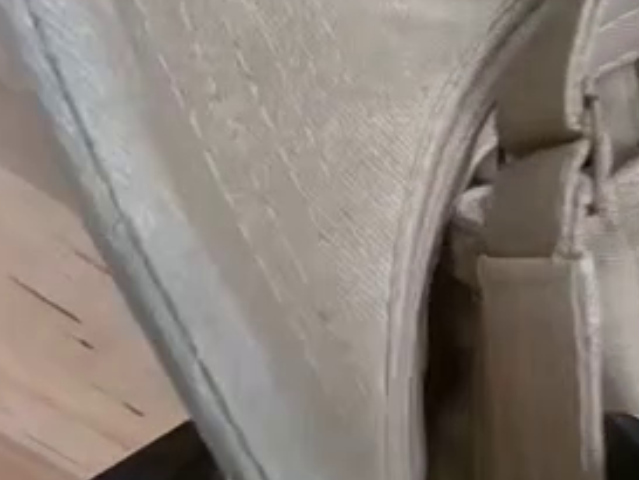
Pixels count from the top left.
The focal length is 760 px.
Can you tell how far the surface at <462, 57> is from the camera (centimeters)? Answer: around 11.4 cm
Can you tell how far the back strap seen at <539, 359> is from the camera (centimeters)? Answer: around 9.9 cm
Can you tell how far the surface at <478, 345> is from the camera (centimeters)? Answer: around 11.1 cm
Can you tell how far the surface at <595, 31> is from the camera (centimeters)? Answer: around 11.0 cm
